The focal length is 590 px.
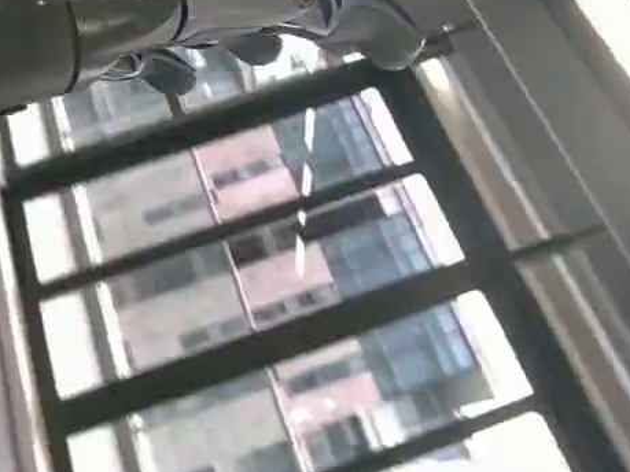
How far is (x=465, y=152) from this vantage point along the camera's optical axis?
287.9 centimetres

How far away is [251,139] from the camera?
2.959m

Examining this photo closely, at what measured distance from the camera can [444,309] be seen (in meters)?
2.649

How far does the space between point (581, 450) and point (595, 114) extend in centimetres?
141.0

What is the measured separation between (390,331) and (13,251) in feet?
5.885

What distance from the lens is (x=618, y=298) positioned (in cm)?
255.6

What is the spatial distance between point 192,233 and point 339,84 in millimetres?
1056

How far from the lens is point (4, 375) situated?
227.8 cm

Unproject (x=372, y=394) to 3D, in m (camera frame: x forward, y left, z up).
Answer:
(2.555, -0.236, -0.668)

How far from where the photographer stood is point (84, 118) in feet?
10.128

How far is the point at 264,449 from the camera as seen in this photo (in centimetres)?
249.6

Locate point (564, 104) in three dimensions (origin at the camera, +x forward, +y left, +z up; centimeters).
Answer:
(268.1, -110.0, 58.5)

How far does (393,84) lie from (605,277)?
131.2cm

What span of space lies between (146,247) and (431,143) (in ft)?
4.799

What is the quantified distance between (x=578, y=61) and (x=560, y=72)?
0.100m

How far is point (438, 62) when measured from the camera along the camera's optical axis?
3.025 meters

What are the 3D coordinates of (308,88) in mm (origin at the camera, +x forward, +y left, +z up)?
(2963, 39, 750)

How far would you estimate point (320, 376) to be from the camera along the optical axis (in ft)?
8.449
